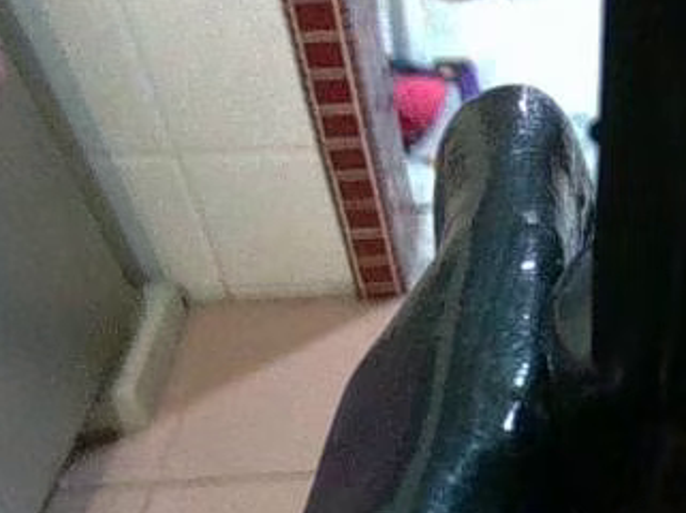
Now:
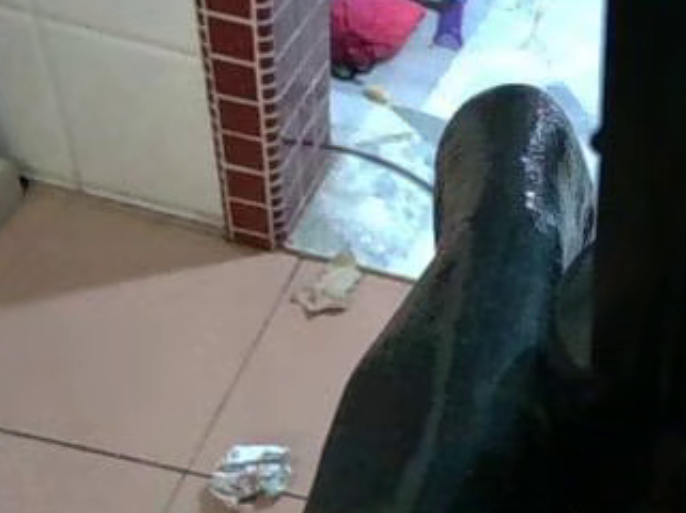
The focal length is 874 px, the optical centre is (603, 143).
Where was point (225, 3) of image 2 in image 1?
[332, 100]
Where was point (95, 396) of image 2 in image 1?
[307, 438]
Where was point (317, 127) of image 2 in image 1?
[404, 193]
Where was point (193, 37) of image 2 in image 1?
[309, 134]
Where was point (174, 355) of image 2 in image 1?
hidden
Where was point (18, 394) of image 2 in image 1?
[248, 453]
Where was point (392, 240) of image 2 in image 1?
hidden
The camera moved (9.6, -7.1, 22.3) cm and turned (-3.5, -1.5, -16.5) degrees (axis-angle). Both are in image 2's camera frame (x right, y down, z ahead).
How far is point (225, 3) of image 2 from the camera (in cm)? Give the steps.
Match in image 1: (332, 100)
Lens distortion: small
Without the rotation = (332, 100) rotated by (3.5, 1.5, 16.5) degrees = (386, -25)
Disparity in x = 386 − 225 = 161 px
Pixels from centre = 386 − 603 = -217 px
Depth = (focal length × move right − pixels from centre × move ahead) / disparity = (874 × 9.6 − (-217) × 22.3) / 161 = (8390.4 − (-4839.1)) / 161 = 13229.5 / 161 = 82.2 cm
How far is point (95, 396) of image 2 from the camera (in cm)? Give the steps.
Match in image 1: (307, 438)
Lens distortion: small
Without the rotation = (307, 438) rotated by (3.5, 1.5, 16.5) degrees = (274, 288)
Disparity in x = 274 − 95 = 179 px
Pixels from centre = 274 − 603 = -329 px
Depth = (focal length × move right − pixels from centre × move ahead) / disparity = (874 × 9.6 − (-329) × 22.3) / 179 = (8390.4 − (-7336.7)) / 179 = 15727.1 / 179 = 87.9 cm
